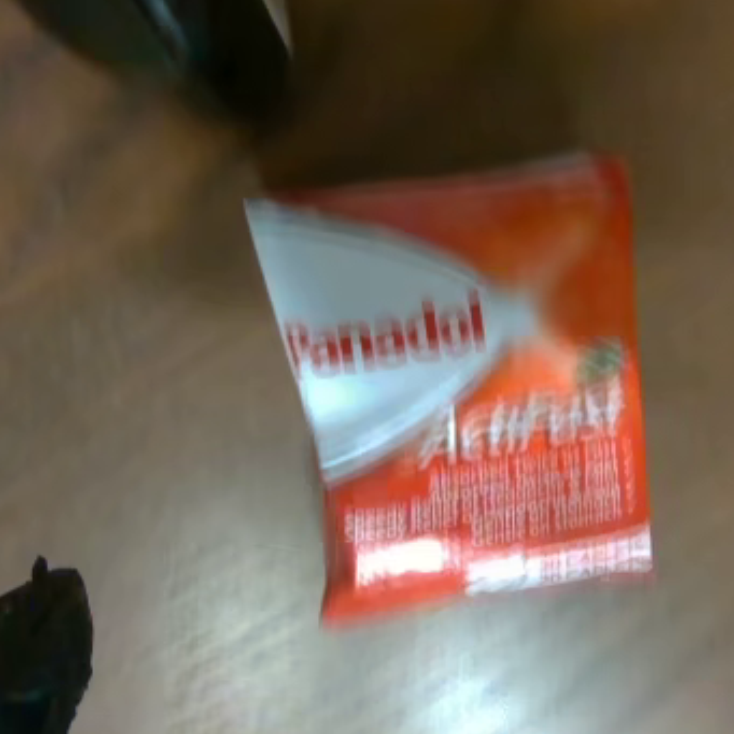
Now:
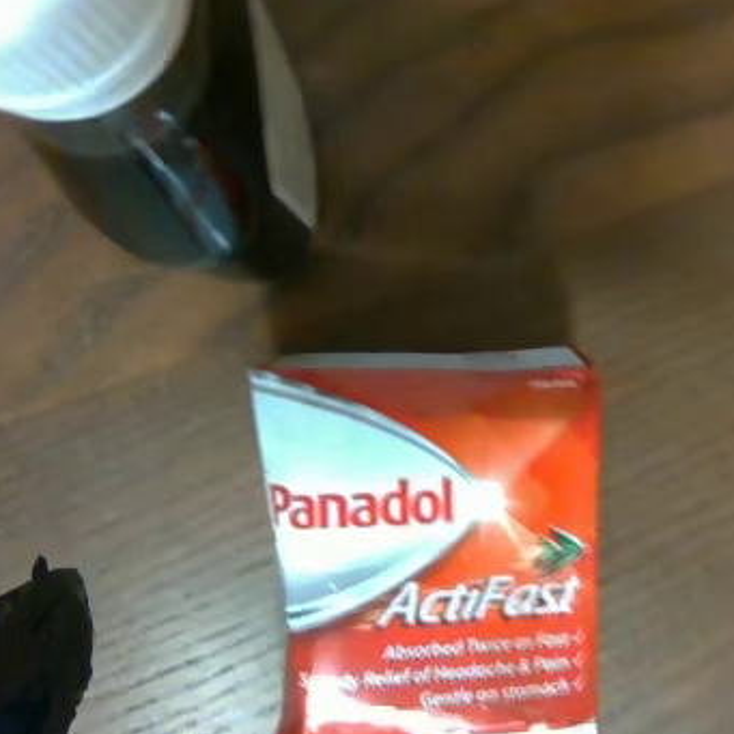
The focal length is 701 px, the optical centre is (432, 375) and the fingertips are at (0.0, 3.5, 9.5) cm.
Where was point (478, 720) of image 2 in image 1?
[532, 547]
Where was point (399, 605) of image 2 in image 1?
[437, 435]
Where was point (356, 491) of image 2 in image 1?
[378, 318]
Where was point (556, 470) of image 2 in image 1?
[587, 275]
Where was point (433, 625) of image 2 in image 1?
[476, 453]
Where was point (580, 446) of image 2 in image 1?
[610, 248]
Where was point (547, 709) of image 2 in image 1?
[600, 531]
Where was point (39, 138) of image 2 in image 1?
out of view
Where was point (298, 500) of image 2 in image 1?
[317, 335]
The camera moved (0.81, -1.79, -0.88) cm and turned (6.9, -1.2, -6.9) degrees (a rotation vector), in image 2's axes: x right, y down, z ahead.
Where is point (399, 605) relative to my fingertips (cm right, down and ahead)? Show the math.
Match in image 1: (437, 435)
Lens distortion: small
With the camera's turn undone = (437, 435) rotated by (-6.9, 1.2, 6.9) degrees = (439, 522)
Shift in y = 522 - 605 = -83 px
Pixels from centre = 522 - 375 = 147 px
Depth = (focal length * move down - pixels from centre * move ahead) / shift = (701 * (-1.79) - 147 * (-0.88)) / (-83) = (-1254.79 - (-129.36)) / (-83) = -1125.43 / (-83) = 13.6 cm
Right of the camera = (x - centre x) * depth / focal length = (399 - 432) * 13.6 / 701 = -0.6 cm
Down from the camera = (y - centre y) * depth / focal length = (605 - 375) * 13.6 / 701 = 4.5 cm
Offset = (right, down, depth) - fingertips = (-0.6, 4.5, 13.6) - (0.0, 3.5, 9.5) = (-0.6, 1.0, 4.1) cm
Between the fingers? no
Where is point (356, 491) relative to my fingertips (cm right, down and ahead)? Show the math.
Match in image 1: (378, 318)
Lens distortion: small
With the camera's turn undone = (378, 318) rotated by (-6.9, 1.2, 6.9) degrees = (395, 397)
Shift in y = 397 - 491 = -94 px
Pixels from centre = 397 - 375 = 22 px
Depth = (focal length * move down - pixels from centre * move ahead) / shift = (701 * (-1.79) - 22 * (-0.88)) / (-94) = (-1254.79 - (-19.36)) / (-94) = -1235.43 / (-94) = 13.1 cm
Right of the camera = (x - centre x) * depth / focal length = (356 - 432) * 13.1 / 701 = -1.4 cm
Down from the camera = (y - centre y) * depth / focal length = (491 - 375) * 13.1 / 701 = 2.2 cm
Offset = (right, down, depth) - fingertips = (-1.4, 2.2, 13.1) - (0.0, 3.5, 9.5) = (-1.4, -1.3, 3.6) cm
Between the fingers? no
